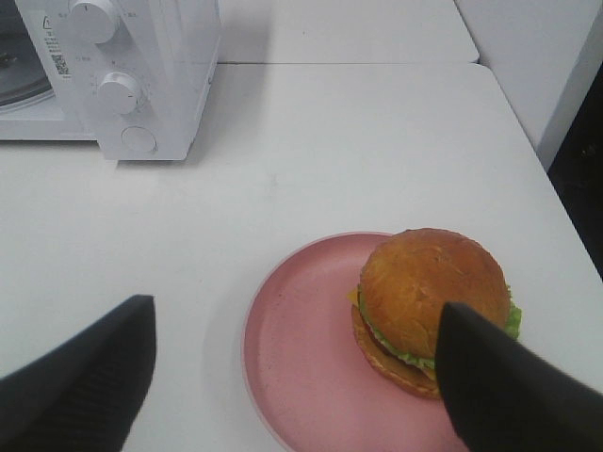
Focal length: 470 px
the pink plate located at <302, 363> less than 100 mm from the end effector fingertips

no

